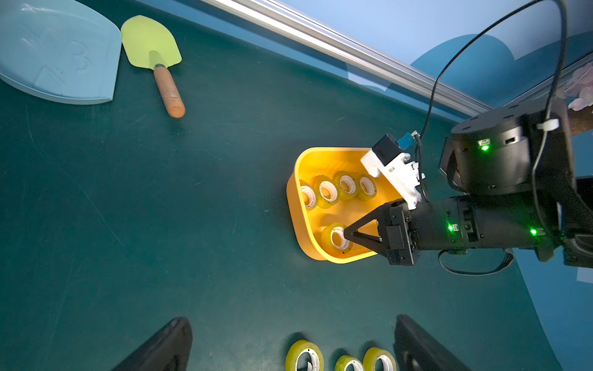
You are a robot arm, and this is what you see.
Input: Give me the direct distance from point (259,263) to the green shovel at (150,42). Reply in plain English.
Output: approx 351 mm
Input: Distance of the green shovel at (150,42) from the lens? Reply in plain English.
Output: Estimated at 315 mm.
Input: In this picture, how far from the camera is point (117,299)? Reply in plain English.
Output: Roughly 220 mm.
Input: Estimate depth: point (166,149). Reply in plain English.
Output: It's 285 mm away.
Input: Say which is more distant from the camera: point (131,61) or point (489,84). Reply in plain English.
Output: Point (489,84) is further.
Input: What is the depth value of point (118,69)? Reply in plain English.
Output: Maybe 291 mm.
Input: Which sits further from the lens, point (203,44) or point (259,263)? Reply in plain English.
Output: I'd go with point (203,44).
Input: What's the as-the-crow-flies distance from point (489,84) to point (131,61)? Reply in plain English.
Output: They're about 813 mm apart.
